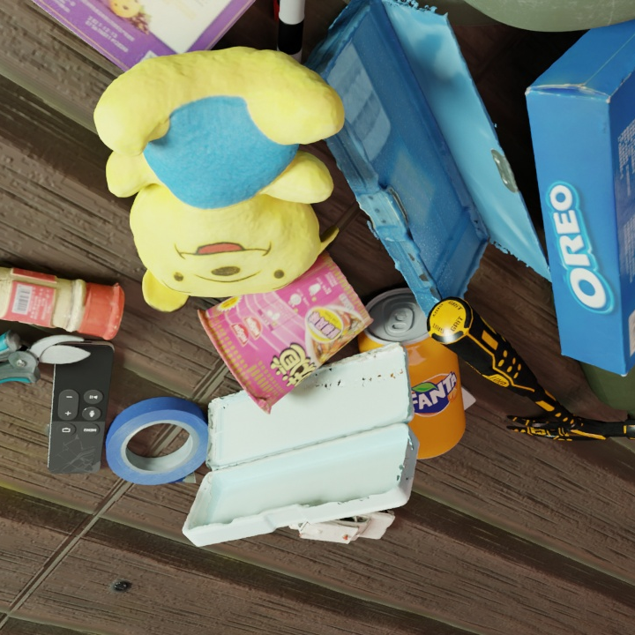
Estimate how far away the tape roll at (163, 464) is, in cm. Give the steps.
Edges: (105, 440), (208, 440)
Real size across the line of sight: about 9.1 cm
Apparent size = 208 - 105 = 103 px
Focal length: about 810 px
Distance from the camera = focal length * real size / apparent size = 810 * 9.1 / 103 = 71.6 cm
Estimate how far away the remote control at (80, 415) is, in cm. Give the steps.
Edges: (86, 341), (74, 473)
Real size across the line of sight: about 11.2 cm
Apparent size = sqrt((86 - 74)^2 + (473 - 341)^2) = 133 px
Distance from the camera = focal length * real size / apparent size = 810 * 11.2 / 133 = 68.2 cm
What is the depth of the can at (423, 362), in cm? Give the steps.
Edges: (376, 295), (456, 445)
Real size across the line of sight: about 14.5 cm
Apparent size = sqrt((456 - 376)^2 + (445 - 295)^2) = 170 px
Distance from the camera = focal length * real size / apparent size = 810 * 14.5 / 170 = 69.1 cm
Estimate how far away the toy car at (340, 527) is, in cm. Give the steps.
Edges: (298, 534), (394, 519)
Real size across the line of sight: about 10.0 cm
Apparent size = sqrt((394 - 298)^2 + (534 - 519)^2) = 97 px
Distance from the camera = focal length * real size / apparent size = 810 * 10.0 / 97 = 83.5 cm
